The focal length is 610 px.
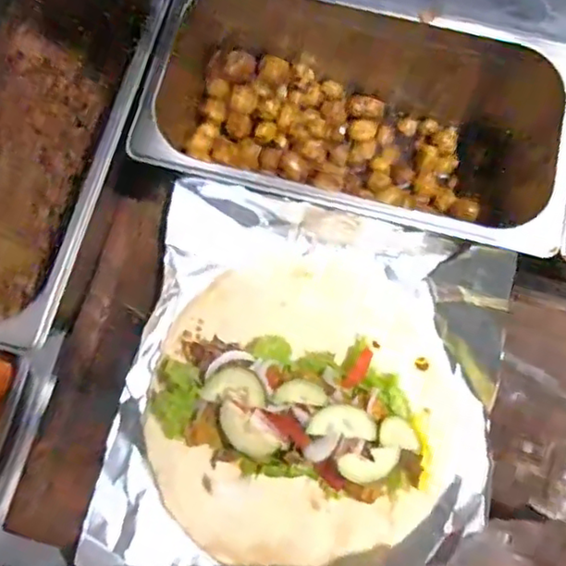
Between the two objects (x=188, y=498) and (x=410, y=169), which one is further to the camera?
(x=410, y=169)

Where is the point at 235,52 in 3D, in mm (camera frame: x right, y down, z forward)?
(-43, -207, 538)

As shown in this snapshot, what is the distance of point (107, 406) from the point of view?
49.2 cm

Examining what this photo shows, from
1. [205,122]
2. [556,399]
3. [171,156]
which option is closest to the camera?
[171,156]

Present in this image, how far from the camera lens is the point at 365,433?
45.1 centimetres

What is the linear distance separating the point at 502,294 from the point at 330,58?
258mm

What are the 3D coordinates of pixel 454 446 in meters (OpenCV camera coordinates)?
(0.137, 0.130, 0.499)

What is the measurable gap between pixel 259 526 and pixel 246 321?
0.520 feet

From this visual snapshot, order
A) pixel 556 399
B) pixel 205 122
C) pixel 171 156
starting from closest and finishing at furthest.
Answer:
pixel 171 156, pixel 556 399, pixel 205 122

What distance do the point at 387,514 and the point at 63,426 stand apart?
0.262m

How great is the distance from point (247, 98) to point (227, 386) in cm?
26.1

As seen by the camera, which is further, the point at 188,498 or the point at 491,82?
the point at 491,82

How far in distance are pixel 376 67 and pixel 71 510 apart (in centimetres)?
45.4

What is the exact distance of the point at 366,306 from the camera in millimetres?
529

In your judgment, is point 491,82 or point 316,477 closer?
point 316,477

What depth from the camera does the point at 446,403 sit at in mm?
503

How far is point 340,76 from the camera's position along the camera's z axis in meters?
0.558

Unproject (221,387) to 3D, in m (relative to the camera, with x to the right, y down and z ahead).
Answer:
(-0.046, 0.078, 0.463)

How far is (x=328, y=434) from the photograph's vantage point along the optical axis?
0.451 meters

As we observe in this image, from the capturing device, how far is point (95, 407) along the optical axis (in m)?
0.492

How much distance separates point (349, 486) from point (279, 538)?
66 mm

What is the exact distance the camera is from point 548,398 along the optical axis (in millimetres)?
508

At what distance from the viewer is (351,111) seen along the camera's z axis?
1.878 feet
